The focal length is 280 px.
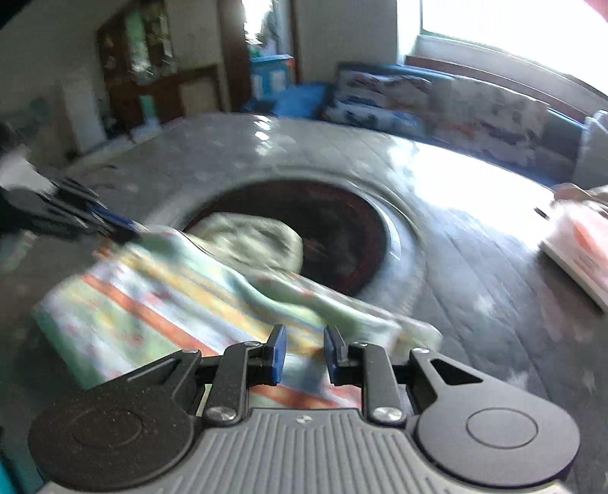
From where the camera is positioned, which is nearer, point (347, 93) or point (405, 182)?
point (405, 182)

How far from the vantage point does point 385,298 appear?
0.212 meters

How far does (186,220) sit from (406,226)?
0.796 ft

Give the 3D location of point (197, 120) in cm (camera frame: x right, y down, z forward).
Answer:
(-29.3, -39.4, 66.8)

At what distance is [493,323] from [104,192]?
574 millimetres

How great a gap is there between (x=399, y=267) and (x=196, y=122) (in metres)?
0.669

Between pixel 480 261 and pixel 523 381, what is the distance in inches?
4.87

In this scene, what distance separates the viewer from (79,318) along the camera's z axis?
0.584 feet

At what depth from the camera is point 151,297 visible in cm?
19.4

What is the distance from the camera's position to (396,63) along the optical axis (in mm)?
1479

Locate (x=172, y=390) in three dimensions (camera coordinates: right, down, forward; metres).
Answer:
(-0.034, 0.033, 0.062)

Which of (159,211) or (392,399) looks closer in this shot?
(392,399)

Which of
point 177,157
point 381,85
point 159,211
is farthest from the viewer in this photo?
point 381,85

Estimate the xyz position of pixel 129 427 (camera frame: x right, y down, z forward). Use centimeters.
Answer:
(-3.8, 3.6, 4.5)

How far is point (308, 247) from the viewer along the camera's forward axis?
10.29 inches

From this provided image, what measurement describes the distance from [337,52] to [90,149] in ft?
12.739

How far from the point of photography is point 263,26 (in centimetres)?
287.9

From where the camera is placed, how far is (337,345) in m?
0.105

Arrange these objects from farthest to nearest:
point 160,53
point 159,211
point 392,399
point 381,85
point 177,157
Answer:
1. point 160,53
2. point 381,85
3. point 177,157
4. point 159,211
5. point 392,399

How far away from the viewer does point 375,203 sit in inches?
12.12

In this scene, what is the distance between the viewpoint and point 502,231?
0.861ft

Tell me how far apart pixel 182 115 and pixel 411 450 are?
11.661 feet

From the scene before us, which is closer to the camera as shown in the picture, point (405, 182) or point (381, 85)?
point (405, 182)
